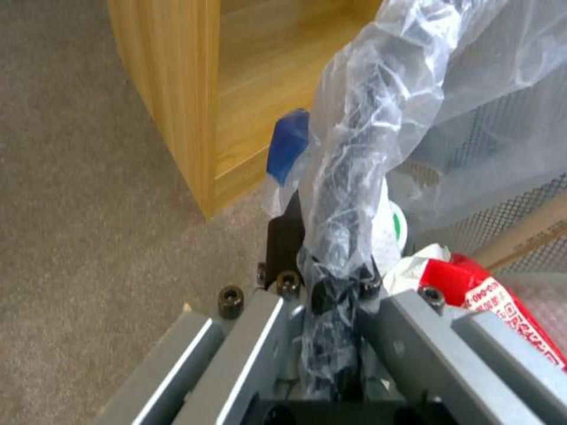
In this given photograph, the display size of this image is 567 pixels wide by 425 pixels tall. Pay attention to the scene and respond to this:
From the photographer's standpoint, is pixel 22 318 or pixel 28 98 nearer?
pixel 22 318

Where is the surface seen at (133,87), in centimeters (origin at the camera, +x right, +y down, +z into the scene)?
(-32.1, -20.5, 62.2)

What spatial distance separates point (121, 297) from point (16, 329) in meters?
0.136

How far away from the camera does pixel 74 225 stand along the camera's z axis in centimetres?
47.8

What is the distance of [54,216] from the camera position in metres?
0.478

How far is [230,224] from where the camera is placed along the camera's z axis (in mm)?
540

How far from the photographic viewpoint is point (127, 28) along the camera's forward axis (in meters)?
0.543

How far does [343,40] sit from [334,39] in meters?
0.026

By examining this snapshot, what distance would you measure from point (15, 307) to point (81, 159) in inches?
8.28

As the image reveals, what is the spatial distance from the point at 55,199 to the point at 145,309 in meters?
0.221

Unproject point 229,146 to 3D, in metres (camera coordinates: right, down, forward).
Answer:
(-0.090, -0.086, 0.495)

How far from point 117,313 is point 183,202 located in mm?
177

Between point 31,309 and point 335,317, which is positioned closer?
point 335,317

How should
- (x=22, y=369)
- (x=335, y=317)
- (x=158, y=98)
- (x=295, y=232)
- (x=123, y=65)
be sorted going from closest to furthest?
(x=335, y=317) < (x=295, y=232) < (x=22, y=369) < (x=158, y=98) < (x=123, y=65)

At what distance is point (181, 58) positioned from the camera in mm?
390

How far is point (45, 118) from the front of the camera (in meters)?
0.548

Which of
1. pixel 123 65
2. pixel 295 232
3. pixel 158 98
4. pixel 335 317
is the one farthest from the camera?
pixel 123 65

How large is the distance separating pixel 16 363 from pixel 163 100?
1.173 feet

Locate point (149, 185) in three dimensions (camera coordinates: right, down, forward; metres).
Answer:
(-0.247, -0.039, 0.535)

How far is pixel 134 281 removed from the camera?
0.462m

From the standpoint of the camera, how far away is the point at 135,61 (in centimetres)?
56.5

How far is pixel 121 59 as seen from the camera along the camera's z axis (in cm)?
64.6

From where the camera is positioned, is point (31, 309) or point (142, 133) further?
point (142, 133)
